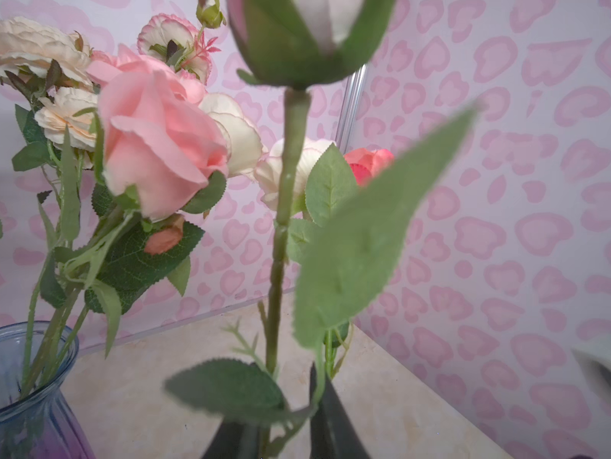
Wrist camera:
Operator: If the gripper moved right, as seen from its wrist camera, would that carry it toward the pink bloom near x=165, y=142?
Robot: no
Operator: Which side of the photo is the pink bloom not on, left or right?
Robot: right
